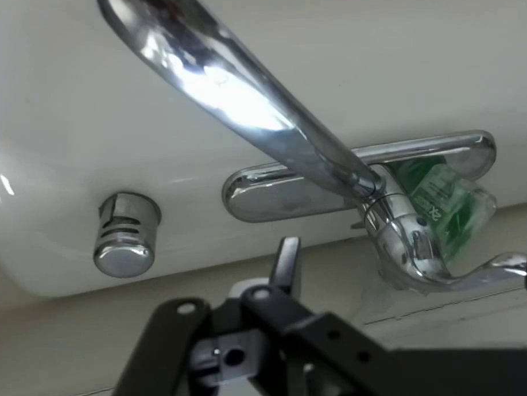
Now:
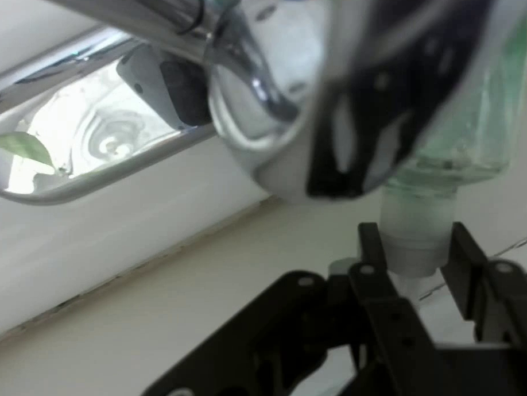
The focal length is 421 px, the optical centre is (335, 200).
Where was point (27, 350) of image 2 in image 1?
[191, 285]
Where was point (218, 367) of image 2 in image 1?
on the gripper
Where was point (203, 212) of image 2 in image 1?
[306, 240]
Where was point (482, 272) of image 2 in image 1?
on the gripper
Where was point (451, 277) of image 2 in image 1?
on the gripper
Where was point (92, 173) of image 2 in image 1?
[274, 215]
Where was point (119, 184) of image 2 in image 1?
[278, 219]
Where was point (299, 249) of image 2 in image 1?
[350, 274]
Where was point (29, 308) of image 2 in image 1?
[201, 264]
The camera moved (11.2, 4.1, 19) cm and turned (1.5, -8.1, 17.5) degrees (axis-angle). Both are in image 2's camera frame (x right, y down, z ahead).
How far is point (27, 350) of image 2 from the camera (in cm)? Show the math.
Same point in image 1: (191, 285)
Lens distortion: small
Without the rotation = (191, 285) rotated by (-1.5, 8.1, -17.5) degrees = (286, 323)
Disparity in x = 286 − 27 = 259 px
Pixels from centre = 286 − 335 = -49 px
Depth = (focal length × move right − pixels from centre × move ahead) / disparity = (421 × 11.2 − (-49) × 19) / 259 = (4715.2 − (-931)) / 259 = 5646.2 / 259 = 21.8 cm
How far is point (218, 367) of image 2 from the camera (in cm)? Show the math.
Same point in image 1: it moves with the camera, so can't triangulate
Depth ≈ 8.7 cm
